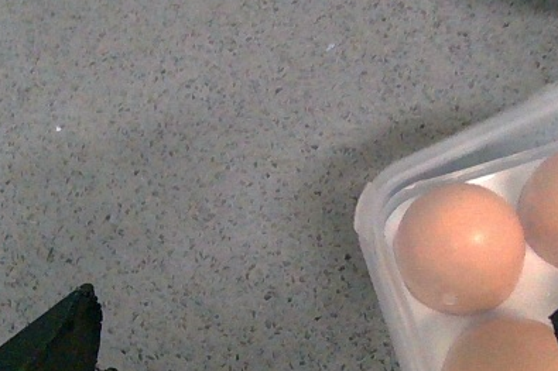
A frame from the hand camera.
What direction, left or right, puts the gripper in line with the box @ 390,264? Right.
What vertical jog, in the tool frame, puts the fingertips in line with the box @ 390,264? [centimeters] 4.9 cm down.
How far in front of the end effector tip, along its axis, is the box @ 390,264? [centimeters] 7.6 cm.
